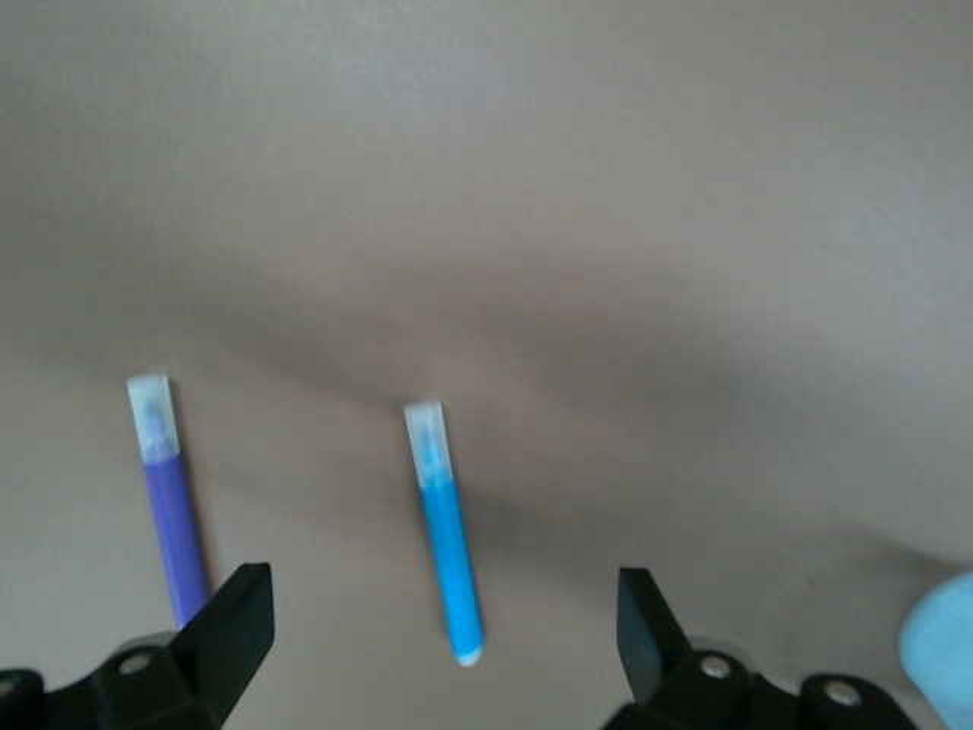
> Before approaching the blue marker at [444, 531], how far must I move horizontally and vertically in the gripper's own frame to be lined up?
0.8 cm to the left / 2.4 cm down.
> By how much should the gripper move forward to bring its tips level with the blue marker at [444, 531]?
About 9.4 cm.
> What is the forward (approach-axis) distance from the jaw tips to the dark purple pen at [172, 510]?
About 9.9 cm.
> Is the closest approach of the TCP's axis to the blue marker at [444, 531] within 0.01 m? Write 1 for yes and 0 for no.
0
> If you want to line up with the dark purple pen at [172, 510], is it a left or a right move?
Left.
